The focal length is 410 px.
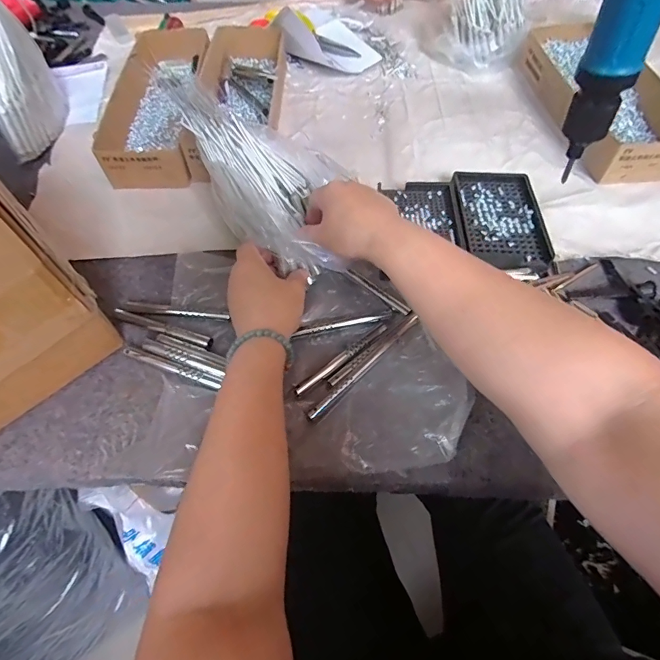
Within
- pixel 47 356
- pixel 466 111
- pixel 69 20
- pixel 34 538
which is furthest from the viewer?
pixel 69 20

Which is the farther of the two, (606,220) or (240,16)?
(240,16)

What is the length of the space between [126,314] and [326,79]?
50.0cm

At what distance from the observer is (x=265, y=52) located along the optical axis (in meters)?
0.664

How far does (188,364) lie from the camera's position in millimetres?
383

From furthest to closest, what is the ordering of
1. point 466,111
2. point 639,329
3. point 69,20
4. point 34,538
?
point 69,20 > point 466,111 > point 34,538 > point 639,329

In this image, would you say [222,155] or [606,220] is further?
[606,220]

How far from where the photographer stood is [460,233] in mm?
445

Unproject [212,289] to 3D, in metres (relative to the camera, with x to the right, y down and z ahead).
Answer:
(-0.127, -0.044, 0.442)

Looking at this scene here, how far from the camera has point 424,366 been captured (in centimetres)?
37.1

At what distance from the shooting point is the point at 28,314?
0.994 feet

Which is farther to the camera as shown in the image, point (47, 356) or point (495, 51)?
point (495, 51)

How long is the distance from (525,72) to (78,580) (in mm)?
1042

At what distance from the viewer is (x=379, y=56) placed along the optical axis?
2.203 feet

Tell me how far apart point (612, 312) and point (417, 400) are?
0.761ft

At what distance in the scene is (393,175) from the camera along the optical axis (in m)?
0.536

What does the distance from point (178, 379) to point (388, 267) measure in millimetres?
216

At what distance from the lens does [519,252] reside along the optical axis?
44.0cm

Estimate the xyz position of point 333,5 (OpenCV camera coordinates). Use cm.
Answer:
(0.7, -62.0, 78.2)

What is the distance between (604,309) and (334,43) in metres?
0.605

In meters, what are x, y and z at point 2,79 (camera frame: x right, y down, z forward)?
(-0.402, -0.308, 0.502)

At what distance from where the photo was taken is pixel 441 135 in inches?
22.65

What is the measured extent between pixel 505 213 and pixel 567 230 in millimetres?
74
